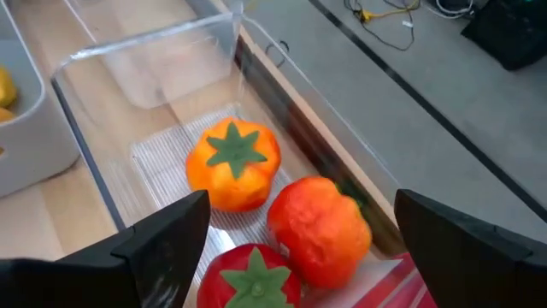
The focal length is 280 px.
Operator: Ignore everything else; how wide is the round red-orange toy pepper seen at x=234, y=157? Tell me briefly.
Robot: Roughly 6.6 cm.
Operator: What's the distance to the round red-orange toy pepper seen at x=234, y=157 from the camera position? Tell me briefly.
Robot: Approximately 21.2 cm.
